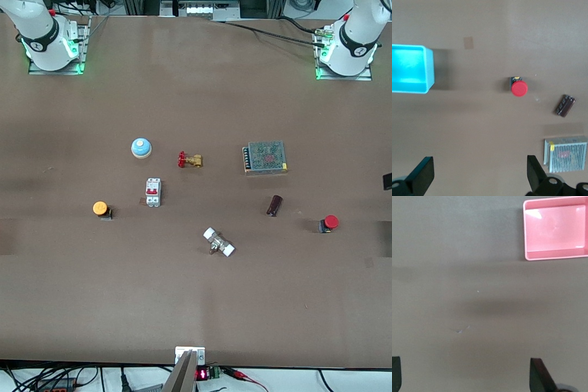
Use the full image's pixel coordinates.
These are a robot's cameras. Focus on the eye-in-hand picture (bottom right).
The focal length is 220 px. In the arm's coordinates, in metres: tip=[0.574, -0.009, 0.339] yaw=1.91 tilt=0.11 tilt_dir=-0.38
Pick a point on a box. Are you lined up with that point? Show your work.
Box: at (563, 234)
Where the gripper would land: (486, 280)
Gap right in the picture ≈ 0.165 m
Gap up in the picture ≈ 0.099 m
Picture right, in the arm's axes = (cos(yaw), sin(yaw)) = (cos(1.91), sin(1.91)) = (-0.333, 0.943)
Picture up, in the arm's axes = (-sin(yaw), cos(yaw)) = (-0.943, -0.333)
Move = gap right × picture right + gap up × picture up = 0.165 × (-0.333, 0.943) + 0.099 × (-0.943, -0.333) = (-0.148, 0.123) m
New position = tip + move = (0.574, -0.009) + (-0.148, 0.123) = (0.426, 0.114) m
Length of the move = √((-0.148)² + 0.123²) = 0.192 m
Lined up (within 0.02 m)? 0.192 ≥ 0.02, so no
